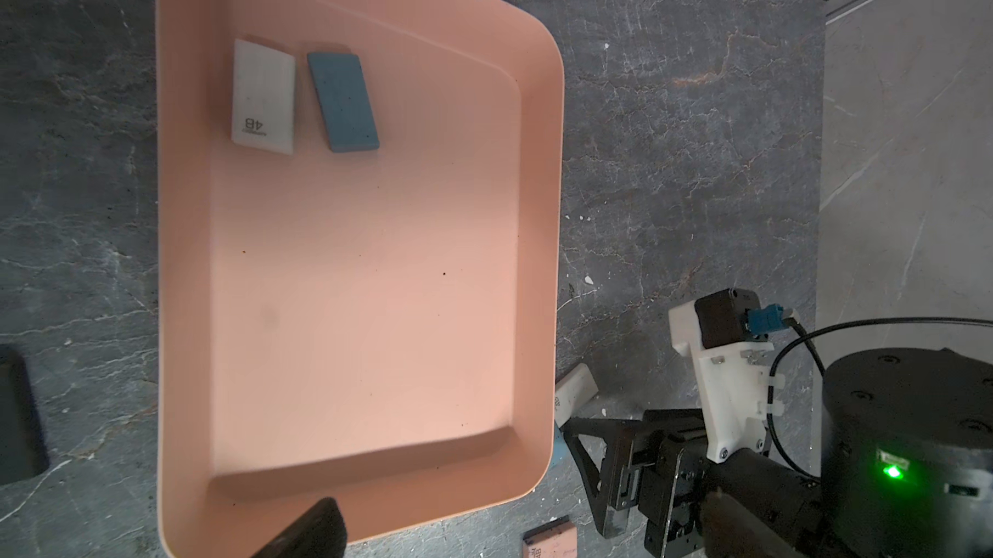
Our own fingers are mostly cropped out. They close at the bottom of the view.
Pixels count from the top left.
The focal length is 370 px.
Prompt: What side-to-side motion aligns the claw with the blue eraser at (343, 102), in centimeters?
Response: Should be 9.5 cm to the left.

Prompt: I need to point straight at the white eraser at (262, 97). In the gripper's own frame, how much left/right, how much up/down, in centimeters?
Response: It's 12.7 cm to the left and 9.5 cm up in the gripper's frame.

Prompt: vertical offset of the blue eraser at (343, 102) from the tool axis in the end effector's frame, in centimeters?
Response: The gripper's vertical error to the blue eraser at (343, 102), expressed in its own frame, is 9.4 cm up.

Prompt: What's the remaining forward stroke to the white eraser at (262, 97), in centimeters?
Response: The white eraser at (262, 97) is 14.2 cm ahead.

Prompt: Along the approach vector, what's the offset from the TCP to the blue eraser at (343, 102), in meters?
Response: Estimated 0.157 m.

